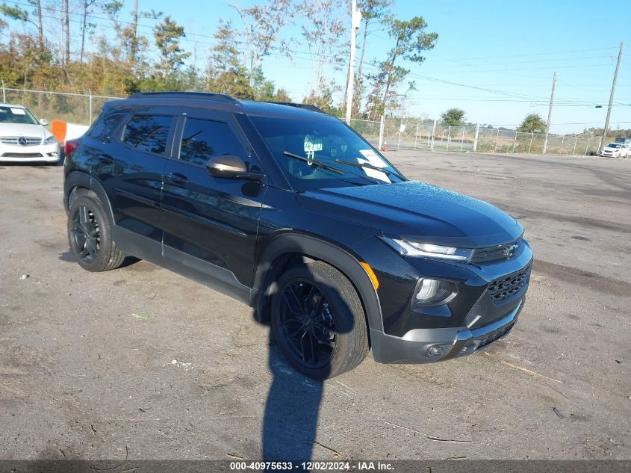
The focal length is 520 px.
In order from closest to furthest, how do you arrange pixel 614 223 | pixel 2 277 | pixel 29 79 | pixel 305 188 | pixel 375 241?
pixel 375 241, pixel 305 188, pixel 2 277, pixel 614 223, pixel 29 79

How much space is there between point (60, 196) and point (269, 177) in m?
7.20

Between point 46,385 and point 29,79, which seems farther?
point 29,79

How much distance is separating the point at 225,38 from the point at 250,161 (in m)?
39.8

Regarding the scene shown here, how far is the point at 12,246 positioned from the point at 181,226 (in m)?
3.18

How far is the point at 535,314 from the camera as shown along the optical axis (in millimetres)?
5062

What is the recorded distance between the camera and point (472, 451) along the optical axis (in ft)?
9.53

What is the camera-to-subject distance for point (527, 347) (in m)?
4.29

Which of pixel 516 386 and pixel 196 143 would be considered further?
pixel 196 143

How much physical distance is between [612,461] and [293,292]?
2.11 meters

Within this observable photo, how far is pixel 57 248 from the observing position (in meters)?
6.27

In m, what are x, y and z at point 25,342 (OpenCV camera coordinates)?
(-2.15, 0.79, 3.87)

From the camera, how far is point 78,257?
550cm

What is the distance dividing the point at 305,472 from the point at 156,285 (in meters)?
3.08

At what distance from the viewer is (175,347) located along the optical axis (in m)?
3.94

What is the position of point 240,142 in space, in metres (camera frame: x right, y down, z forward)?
(-0.58, -0.73, 4.02)

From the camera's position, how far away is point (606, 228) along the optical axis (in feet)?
32.9

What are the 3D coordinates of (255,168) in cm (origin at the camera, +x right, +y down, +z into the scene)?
(-45, -50, 384)

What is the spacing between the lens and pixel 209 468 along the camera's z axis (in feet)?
8.70

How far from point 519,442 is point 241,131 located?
9.34 ft

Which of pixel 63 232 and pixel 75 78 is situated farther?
pixel 75 78

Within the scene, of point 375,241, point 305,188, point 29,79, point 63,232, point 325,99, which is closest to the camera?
point 375,241

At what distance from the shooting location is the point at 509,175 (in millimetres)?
20359
